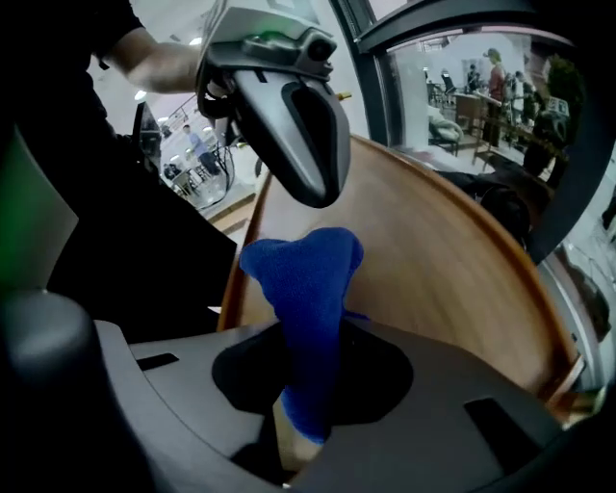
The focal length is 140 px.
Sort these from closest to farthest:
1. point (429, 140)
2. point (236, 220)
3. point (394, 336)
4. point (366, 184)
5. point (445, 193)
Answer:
point (394, 336) < point (445, 193) < point (366, 184) < point (429, 140) < point (236, 220)

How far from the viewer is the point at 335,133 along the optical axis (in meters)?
0.092

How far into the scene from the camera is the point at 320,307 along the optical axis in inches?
3.20

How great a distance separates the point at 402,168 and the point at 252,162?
4.605ft

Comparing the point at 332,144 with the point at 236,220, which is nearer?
the point at 332,144

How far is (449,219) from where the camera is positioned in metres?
0.118

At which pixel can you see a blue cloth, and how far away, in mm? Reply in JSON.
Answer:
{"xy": [305, 284], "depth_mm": 91}

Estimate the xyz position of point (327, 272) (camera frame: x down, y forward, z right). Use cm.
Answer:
(1.8, 9.5, 0.8)

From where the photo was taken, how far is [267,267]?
0.323ft

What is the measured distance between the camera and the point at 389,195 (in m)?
0.175

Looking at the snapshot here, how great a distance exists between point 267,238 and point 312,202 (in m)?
0.145

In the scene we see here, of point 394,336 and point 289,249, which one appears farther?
point 289,249

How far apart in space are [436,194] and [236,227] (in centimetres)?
190.3

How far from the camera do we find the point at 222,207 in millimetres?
1852

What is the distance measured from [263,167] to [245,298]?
1101 mm

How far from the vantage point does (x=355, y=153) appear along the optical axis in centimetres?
30.0

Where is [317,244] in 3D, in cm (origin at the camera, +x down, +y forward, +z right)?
(-0.1, 10.4, 0.1)

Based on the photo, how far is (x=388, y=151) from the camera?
22.6 cm
